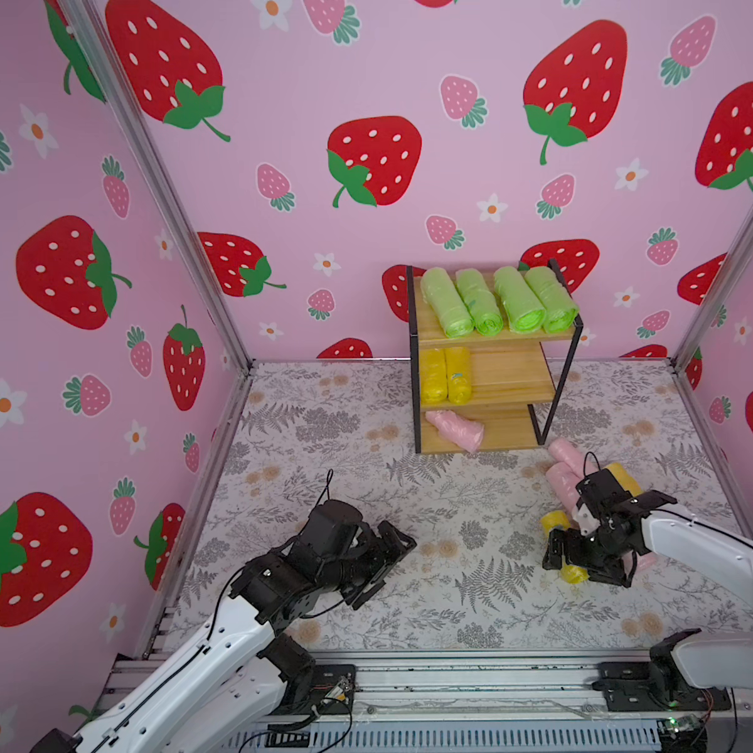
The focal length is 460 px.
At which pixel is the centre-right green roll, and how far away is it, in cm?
(558, 309), 77.2 cm
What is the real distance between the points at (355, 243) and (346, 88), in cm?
28.8
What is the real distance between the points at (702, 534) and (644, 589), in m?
0.370
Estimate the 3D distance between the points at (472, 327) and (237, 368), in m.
0.757
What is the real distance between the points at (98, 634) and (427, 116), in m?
1.051
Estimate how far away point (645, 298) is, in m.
1.125
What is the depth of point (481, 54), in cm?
75.6
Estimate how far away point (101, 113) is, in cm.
76.5
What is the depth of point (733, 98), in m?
0.800
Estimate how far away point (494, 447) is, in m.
1.058
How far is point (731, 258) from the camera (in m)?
1.022
